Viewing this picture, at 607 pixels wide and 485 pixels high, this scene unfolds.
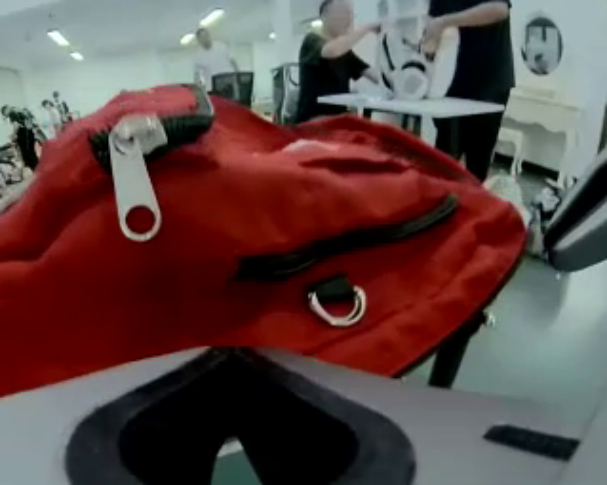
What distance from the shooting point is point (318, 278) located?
157 millimetres

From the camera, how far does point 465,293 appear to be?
0.575 feet

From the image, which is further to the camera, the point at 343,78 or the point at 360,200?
the point at 343,78

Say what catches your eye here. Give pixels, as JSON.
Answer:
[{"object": "metal ring", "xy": [335, 305]}, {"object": "backpack", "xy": [229, 217]}]

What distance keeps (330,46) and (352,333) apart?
5.619ft

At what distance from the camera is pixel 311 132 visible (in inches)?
15.08

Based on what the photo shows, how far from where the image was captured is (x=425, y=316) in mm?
162

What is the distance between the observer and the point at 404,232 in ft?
0.60

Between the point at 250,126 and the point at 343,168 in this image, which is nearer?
the point at 343,168

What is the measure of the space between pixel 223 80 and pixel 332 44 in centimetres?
167.0

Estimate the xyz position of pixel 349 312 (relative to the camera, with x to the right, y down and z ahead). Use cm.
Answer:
(2.5, 3.8, 15.8)

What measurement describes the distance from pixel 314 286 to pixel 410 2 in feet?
13.10

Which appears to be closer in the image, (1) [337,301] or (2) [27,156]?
(1) [337,301]

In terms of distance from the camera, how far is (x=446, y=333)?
17.0 cm

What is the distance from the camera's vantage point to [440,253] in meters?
0.19

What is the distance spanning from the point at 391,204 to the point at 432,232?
46mm

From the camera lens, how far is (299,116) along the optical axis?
67.26 inches

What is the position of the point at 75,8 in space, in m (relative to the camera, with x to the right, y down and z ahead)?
(-2.935, -3.218, 2.317)
